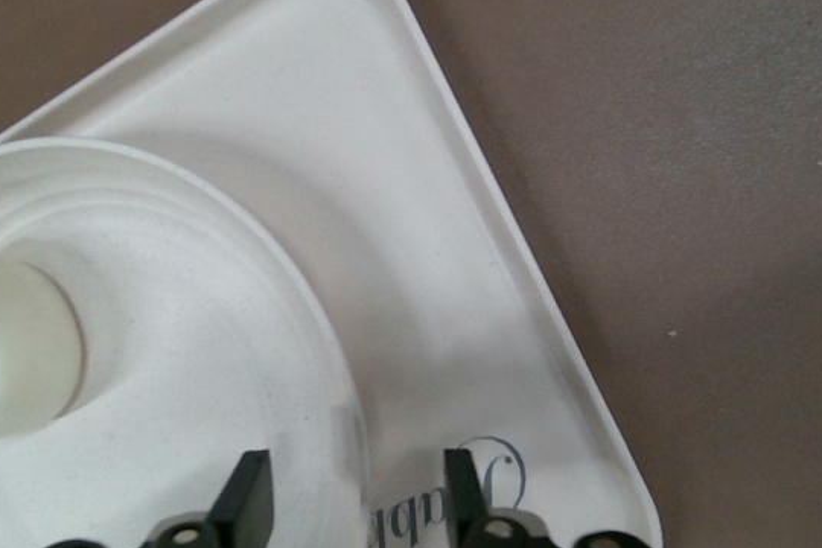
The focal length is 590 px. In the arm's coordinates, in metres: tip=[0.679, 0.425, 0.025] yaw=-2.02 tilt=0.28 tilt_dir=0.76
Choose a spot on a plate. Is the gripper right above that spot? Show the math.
Plate: at (213, 360)
Spot straight below the gripper: (363, 469)
Error right in the picture ≈ -0.052 m
Error up in the picture ≈ 0.029 m
Picture right, in the arm's axes = (cos(yaw), sin(yaw)) = (cos(-2.02), sin(-2.02)) = (-0.434, -0.901)
Picture up, in the arm's axes = (-sin(yaw), cos(yaw)) = (0.901, -0.434)
Move = error right × picture right + error up × picture up = -0.052 × (-0.434, -0.901) + 0.029 × (0.901, -0.434) = (0.049, 0.034) m
Goal = tip + move = (0.679, 0.425) + (0.049, 0.034) = (0.728, 0.459) m
Length of the move = √(0.049² + 0.034²) = 0.060 m
Lined up (within 0.02 m)? 0.060 ≥ 0.02, so no
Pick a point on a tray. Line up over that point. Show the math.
Tray: at (294, 87)
Spot straight below the gripper: (363, 469)
Error right in the picture ≈ -0.023 m
Error up in the picture ≈ 0.114 m
Picture right, in the arm's axes = (cos(yaw), sin(yaw)) = (cos(-2.02), sin(-2.02)) = (-0.434, -0.901)
Picture up, in the arm's axes = (-sin(yaw), cos(yaw)) = (0.901, -0.434)
Move = error right × picture right + error up × picture up = -0.023 × (-0.434, -0.901) + 0.114 × (0.901, -0.434) = (0.113, -0.029) m
Goal = tip + move = (0.679, 0.425) + (0.113, -0.029) = (0.792, 0.396) m
Length of the move = √(0.113² + (-0.029)²) = 0.117 m
Already lined up (within 0.02 m)? 0.117 ≥ 0.02, so no
